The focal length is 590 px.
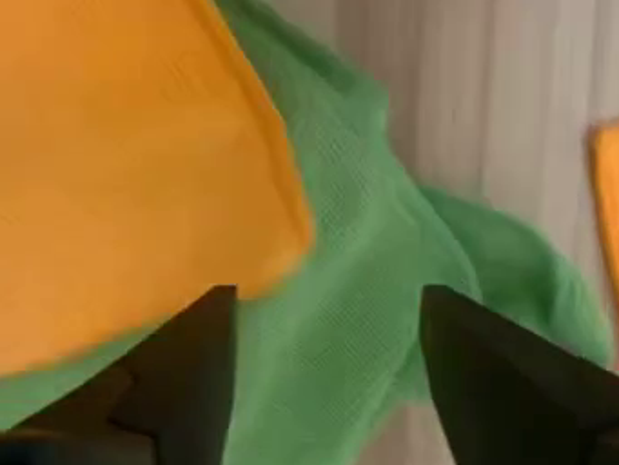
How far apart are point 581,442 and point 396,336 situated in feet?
0.39

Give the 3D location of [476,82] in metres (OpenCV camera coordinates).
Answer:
(0.055, -0.049, 0.195)

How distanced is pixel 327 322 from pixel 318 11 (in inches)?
3.74

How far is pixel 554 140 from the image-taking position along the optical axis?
0.21m

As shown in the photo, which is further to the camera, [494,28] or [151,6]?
[494,28]

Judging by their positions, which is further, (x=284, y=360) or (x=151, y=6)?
(x=284, y=360)

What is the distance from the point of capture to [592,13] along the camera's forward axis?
0.650ft

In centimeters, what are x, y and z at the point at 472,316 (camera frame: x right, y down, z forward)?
(2.5, 1.3, 9.3)

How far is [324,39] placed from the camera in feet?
0.59

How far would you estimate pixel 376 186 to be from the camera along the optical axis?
179 mm

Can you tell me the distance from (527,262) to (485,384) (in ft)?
0.40

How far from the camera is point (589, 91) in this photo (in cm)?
20.5

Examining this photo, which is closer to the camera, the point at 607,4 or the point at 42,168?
the point at 42,168

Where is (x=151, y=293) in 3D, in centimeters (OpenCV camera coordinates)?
(-4.9, 1.9, 18.3)

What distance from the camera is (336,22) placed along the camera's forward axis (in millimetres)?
180

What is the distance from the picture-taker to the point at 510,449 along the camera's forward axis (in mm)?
78

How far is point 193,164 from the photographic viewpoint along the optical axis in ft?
0.57

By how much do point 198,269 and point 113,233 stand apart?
2.8 cm

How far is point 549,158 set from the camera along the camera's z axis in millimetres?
207

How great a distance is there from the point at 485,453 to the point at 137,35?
0.450ft

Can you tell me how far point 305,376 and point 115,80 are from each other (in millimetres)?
108
